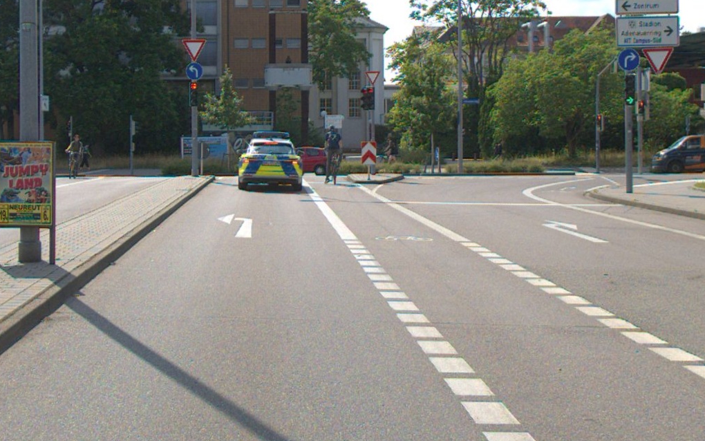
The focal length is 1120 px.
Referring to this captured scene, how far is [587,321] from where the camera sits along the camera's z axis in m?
10.1

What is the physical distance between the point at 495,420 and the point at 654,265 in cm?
870

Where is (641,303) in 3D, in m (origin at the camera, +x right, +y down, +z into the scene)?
(2.82, 0.77, 11.22)

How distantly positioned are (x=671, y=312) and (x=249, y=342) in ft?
14.1

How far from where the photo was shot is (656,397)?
7.22 meters

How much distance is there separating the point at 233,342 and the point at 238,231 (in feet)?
31.2

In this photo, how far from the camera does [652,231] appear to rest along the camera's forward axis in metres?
19.8

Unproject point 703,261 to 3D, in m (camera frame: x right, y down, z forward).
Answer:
(4.68, 0.51, 15.33)

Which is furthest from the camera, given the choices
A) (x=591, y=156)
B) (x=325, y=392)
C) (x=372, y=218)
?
(x=591, y=156)

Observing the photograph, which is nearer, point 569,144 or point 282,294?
point 282,294

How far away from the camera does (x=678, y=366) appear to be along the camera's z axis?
8.27 m

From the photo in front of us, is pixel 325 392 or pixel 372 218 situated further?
pixel 372 218

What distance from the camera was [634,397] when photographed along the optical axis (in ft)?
23.4

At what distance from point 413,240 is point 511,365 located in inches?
370

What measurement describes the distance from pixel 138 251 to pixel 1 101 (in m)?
62.3

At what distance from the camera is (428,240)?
17501 millimetres

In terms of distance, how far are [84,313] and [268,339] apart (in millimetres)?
1987

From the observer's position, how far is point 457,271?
1355 centimetres

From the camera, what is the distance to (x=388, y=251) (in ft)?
51.3

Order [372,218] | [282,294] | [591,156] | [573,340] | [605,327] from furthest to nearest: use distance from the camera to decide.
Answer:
[591,156], [372,218], [282,294], [605,327], [573,340]

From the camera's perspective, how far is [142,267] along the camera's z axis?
13.0 metres

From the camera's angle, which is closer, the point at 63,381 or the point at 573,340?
the point at 63,381

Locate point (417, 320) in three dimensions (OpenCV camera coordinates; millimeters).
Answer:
(569, 830, 9936)
